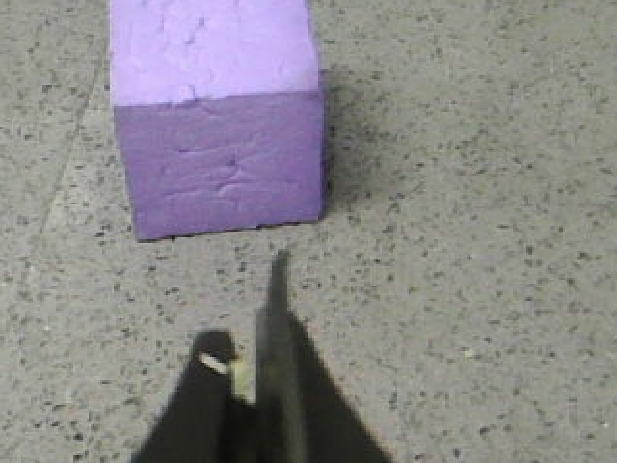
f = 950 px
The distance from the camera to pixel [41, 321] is 277 millimetres.
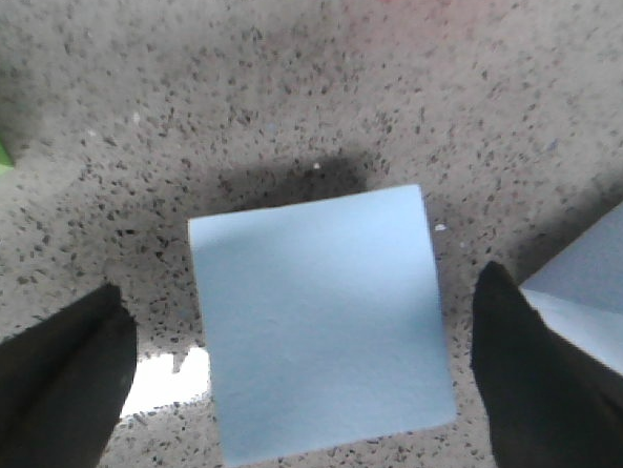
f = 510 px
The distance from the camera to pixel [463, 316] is 190 millimetres.
